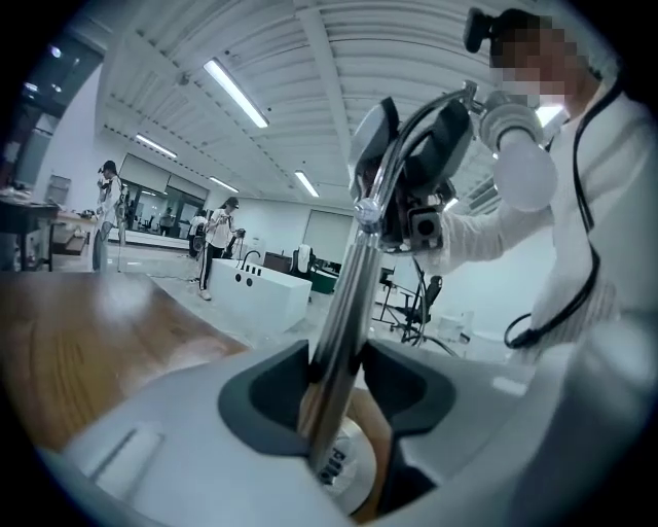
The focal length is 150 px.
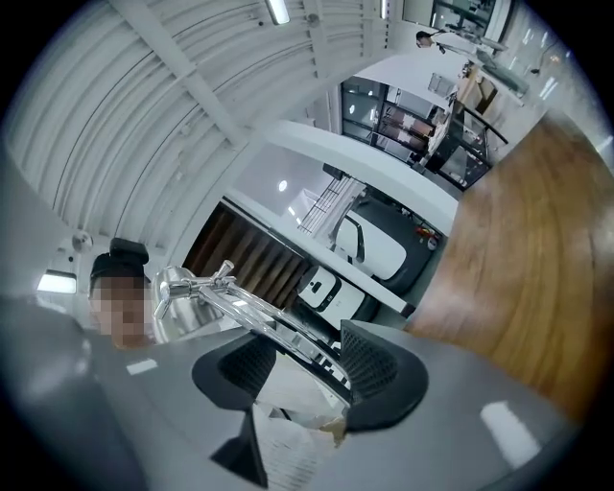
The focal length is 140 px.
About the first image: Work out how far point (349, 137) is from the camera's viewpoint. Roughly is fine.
1.9m
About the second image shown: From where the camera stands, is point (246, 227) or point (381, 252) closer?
point (381, 252)
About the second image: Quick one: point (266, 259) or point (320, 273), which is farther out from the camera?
point (266, 259)
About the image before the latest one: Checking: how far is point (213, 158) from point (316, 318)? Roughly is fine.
4.4m
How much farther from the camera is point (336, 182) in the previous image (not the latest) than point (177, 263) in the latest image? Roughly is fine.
2.0m
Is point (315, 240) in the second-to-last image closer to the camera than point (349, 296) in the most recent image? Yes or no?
no
